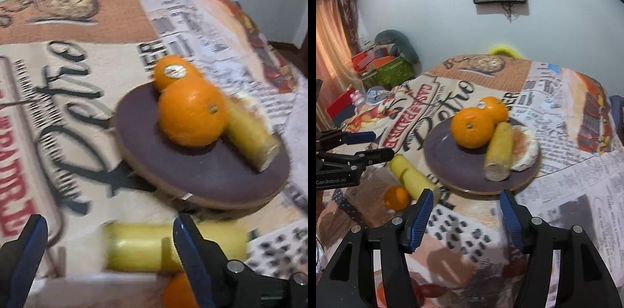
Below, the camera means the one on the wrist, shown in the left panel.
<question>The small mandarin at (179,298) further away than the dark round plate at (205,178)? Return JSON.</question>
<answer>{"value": false}</answer>
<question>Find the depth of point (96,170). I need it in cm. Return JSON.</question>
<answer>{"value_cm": 20.9}</answer>
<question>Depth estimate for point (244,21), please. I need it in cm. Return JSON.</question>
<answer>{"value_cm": 47.9}</answer>
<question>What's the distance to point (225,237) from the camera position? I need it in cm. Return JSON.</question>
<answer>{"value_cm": 16.3}</answer>
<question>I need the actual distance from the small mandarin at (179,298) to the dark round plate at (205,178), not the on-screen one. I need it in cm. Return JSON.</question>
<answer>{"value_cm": 10.9}</answer>
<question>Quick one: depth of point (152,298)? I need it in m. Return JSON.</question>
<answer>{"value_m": 0.153}</answer>
